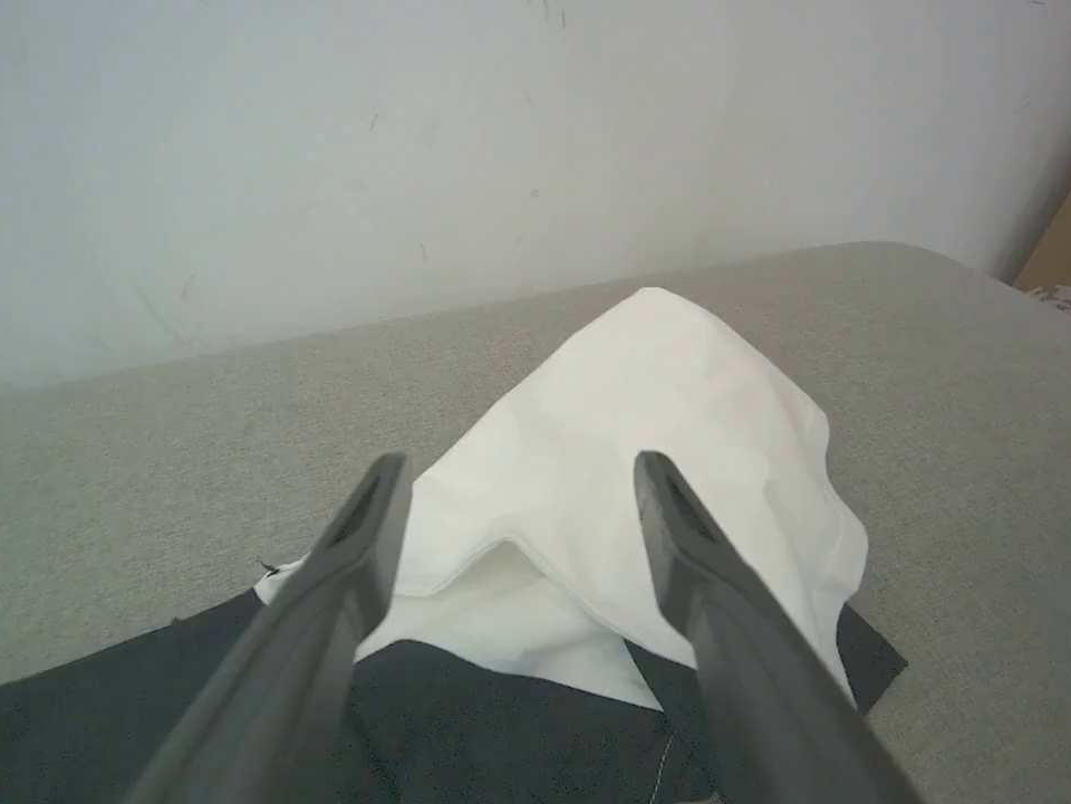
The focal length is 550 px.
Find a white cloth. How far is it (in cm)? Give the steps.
Location: (526, 578)
Opposite edges: (600, 693), (668, 292)
Size in pixels = sqrt((668 - 600)**2 + (693 - 292)**2) = 407 px
True size ~ 19.2 cm
Depth = focal length * true size / size in pixels = 550 * 19.2 / 407 = 25.9 cm
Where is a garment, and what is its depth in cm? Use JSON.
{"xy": [461, 733], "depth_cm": 20.4}
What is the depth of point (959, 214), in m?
0.842
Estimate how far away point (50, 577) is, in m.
0.248
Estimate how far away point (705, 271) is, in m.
0.502
